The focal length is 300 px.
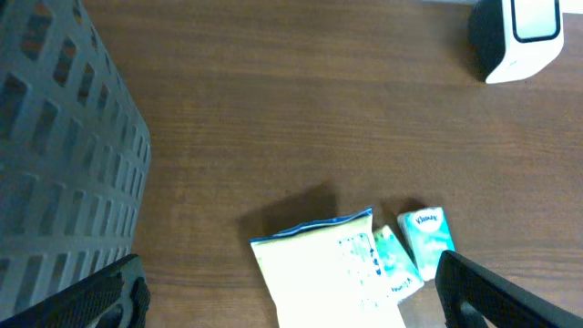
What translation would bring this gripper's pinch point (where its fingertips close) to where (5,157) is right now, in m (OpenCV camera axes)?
(-0.126, -0.037, 0.034)

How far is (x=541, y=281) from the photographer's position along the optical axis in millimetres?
364

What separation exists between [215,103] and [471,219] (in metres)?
0.364

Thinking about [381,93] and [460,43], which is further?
[460,43]

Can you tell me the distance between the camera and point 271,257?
0.317m

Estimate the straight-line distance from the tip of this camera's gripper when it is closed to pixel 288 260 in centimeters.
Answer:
22.9

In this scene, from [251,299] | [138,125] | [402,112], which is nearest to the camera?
[138,125]

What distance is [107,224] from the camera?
246 millimetres

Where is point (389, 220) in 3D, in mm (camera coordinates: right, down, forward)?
(119, 68, 367)

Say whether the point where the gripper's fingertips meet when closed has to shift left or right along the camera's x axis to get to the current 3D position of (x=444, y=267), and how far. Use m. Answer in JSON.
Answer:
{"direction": "right", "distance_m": 0.048}

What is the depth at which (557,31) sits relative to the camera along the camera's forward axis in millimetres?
382

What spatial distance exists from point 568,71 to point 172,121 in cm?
59.4

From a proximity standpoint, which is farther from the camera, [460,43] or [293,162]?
[460,43]

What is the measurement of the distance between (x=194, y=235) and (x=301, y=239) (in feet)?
0.414

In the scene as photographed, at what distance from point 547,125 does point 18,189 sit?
58.1cm

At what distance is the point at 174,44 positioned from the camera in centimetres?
40.4

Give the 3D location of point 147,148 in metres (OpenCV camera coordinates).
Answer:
(-0.169, -0.020, 0.341)

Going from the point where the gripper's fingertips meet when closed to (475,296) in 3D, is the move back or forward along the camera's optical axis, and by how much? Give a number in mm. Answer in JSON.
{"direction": "back", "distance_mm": 20}

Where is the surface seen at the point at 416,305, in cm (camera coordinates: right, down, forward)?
(14.4, 16.5, 34.3)

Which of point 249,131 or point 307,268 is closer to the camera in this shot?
point 307,268

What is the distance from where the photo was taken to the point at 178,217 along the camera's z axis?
1.133 ft

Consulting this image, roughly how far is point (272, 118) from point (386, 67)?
0.184 metres

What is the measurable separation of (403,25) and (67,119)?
0.448 metres

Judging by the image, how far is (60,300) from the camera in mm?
65

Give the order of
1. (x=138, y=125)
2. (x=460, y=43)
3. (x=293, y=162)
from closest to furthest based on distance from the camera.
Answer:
(x=138, y=125)
(x=293, y=162)
(x=460, y=43)

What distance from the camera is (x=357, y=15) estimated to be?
1.461ft

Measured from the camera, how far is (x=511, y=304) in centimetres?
6.5
